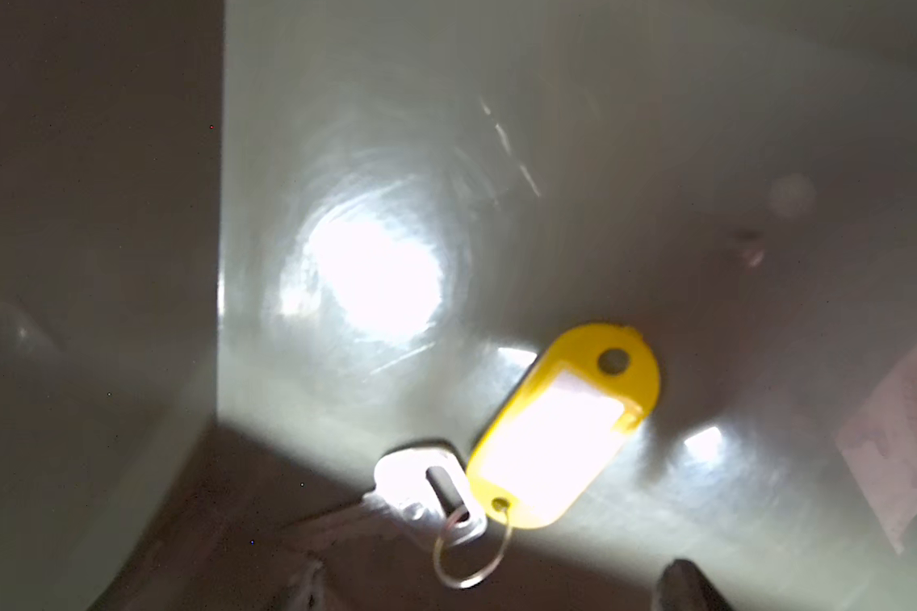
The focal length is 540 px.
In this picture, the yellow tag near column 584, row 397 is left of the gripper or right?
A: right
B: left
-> A
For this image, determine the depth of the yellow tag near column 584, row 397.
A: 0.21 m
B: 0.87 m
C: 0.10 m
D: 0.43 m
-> C
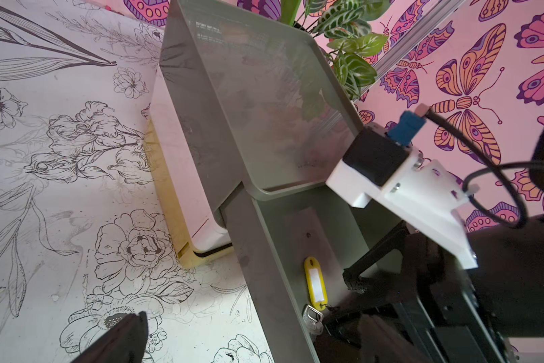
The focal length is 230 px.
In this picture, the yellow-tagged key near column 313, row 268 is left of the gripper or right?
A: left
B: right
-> B
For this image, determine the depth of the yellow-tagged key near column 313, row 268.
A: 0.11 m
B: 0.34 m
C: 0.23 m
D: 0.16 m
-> C
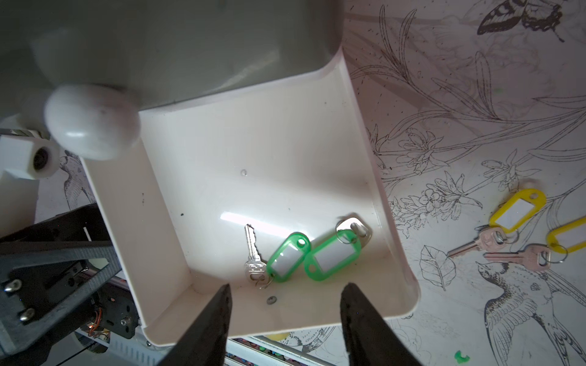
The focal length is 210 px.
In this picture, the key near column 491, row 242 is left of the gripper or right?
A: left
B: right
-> B
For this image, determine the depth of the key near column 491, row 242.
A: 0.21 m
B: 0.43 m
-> A
